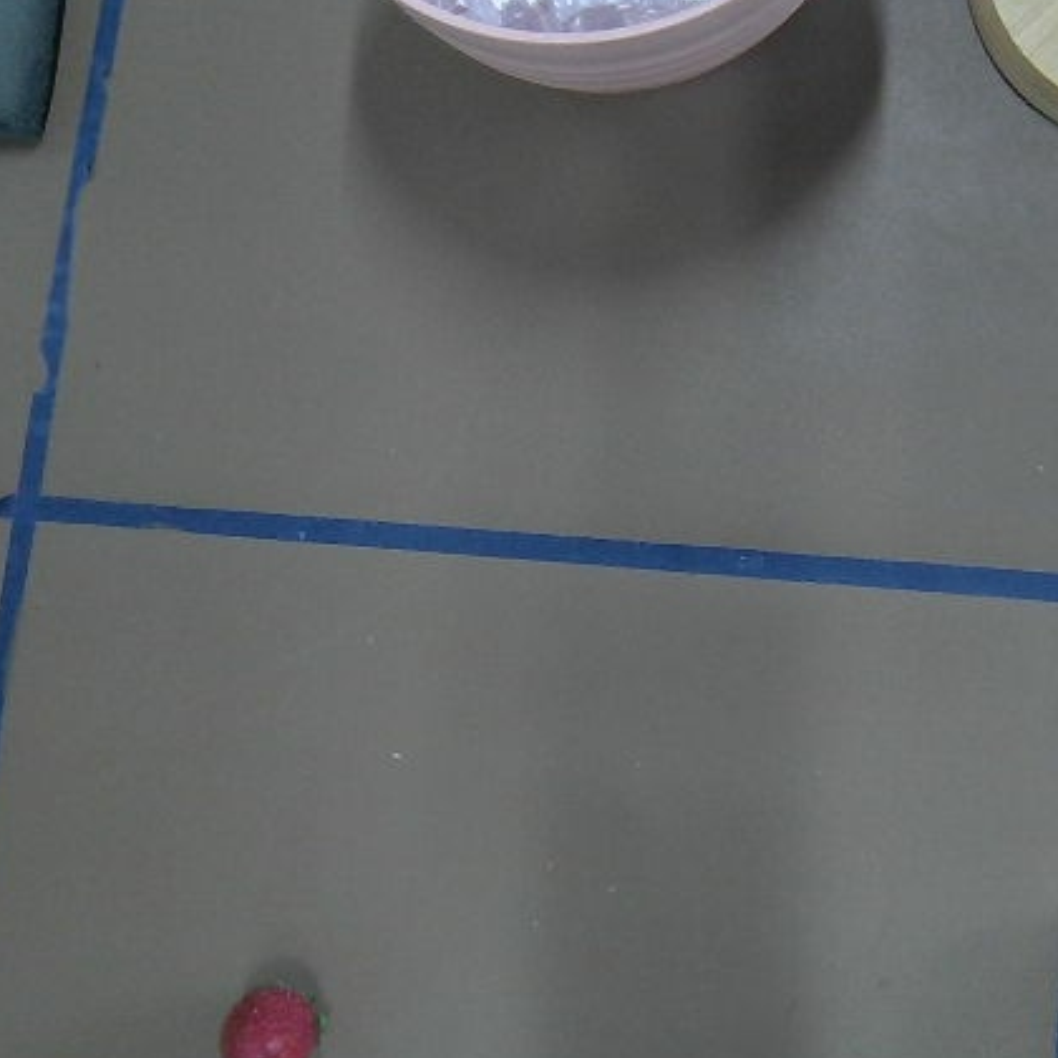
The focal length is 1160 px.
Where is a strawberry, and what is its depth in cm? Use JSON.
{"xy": [273, 1029], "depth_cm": 38.7}
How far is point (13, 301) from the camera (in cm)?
45.7
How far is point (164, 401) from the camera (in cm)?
44.4
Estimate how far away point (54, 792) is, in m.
0.43
